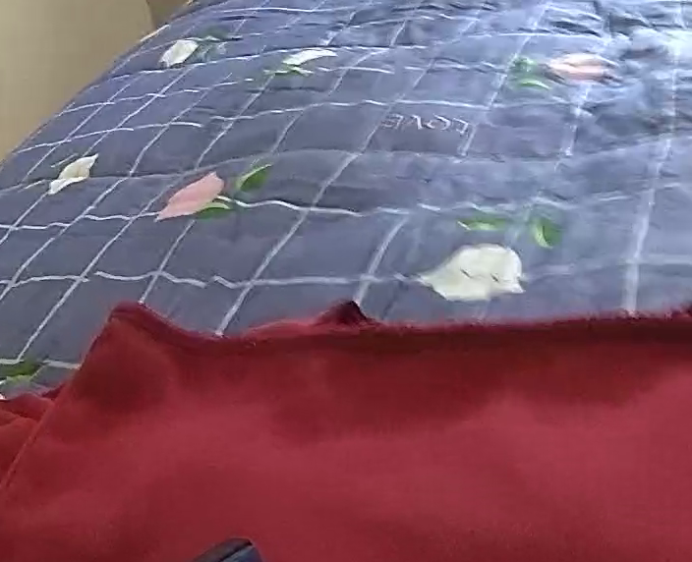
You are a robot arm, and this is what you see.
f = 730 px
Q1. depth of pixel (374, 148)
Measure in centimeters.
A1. 49.3 cm from the camera.

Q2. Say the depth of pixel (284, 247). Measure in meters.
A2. Its depth is about 0.422 m.

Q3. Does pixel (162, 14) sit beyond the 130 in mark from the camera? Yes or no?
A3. no

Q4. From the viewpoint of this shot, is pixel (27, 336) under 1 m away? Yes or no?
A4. yes

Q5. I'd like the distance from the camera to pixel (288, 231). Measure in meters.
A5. Depth: 0.435 m.

